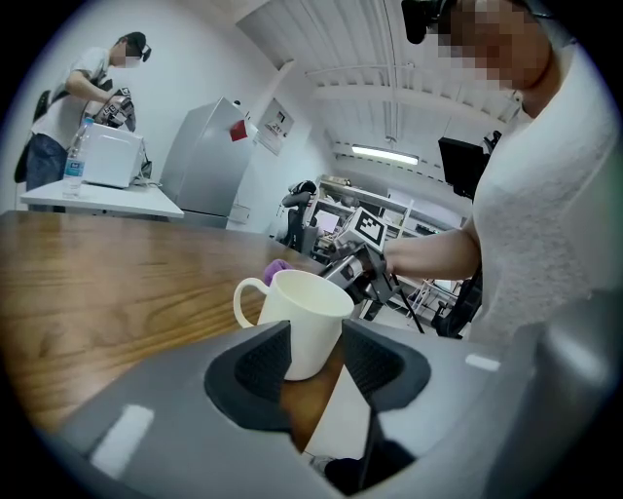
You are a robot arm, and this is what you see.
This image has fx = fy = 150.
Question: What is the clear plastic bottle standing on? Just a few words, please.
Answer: On the white table

Question: What's the distance between the tall grey cabinet seen at x=200, y=161 and pixel x=214, y=137? No need to be exact. Answer in a sentence.
Answer: It's about 0.2m.

Question: Need to know how much deeper pixel x=301, y=235 is than pixel x=214, y=137. No need to be exact. Answer in a sentence.
Answer: Pixel x=301, y=235 is farther by 0.6m.

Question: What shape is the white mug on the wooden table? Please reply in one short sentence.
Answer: The mug is a round, open-topped cup with a curved handle on its side.

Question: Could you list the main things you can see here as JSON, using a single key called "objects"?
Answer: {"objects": ["mug", "wooden table", "gripper jaws", "purple object", "water bottle", "white table", "fridge", "shelves", "ceiling light", "two people"]}

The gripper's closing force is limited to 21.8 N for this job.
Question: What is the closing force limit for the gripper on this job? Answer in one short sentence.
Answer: The gripper's closing force limit is 21.8 N.

